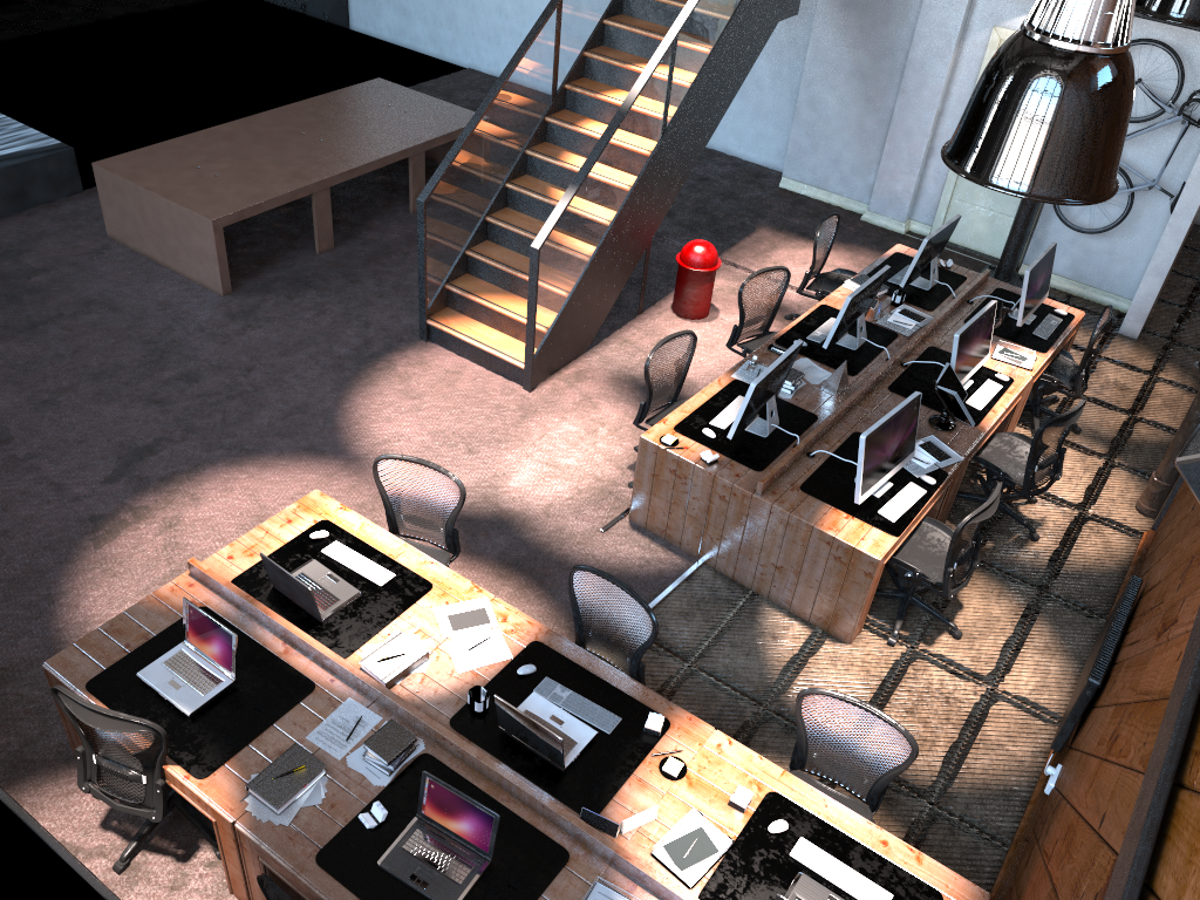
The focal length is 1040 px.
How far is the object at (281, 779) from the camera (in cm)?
452.5
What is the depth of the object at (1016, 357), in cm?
806.9
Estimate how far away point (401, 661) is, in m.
5.131
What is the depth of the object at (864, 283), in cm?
878.2
